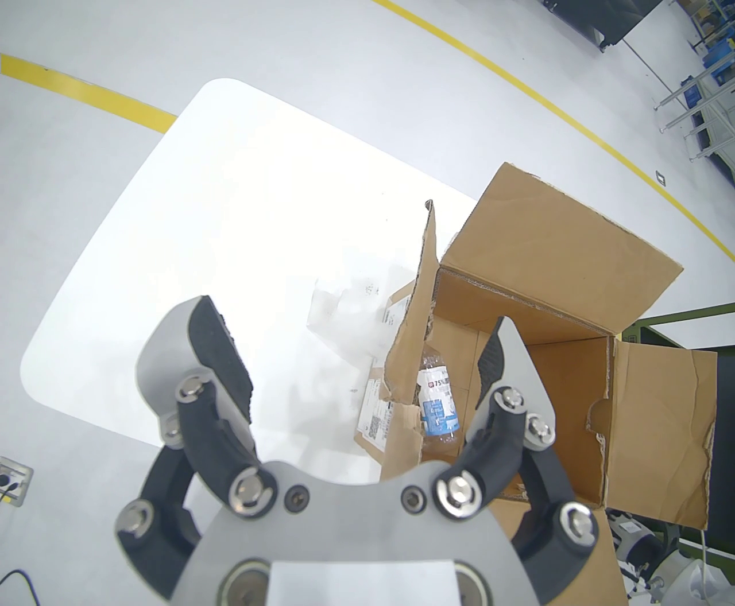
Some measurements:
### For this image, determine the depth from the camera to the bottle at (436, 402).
Roughly 38.4 cm.

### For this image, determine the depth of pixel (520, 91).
Roughly 177.2 cm.

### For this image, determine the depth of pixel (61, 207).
Roughly 87.8 cm.

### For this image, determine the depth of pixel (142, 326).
Roughly 36.2 cm.

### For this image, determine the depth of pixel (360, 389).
Roughly 42.8 cm.

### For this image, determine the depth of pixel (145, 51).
Roughly 107.7 cm.

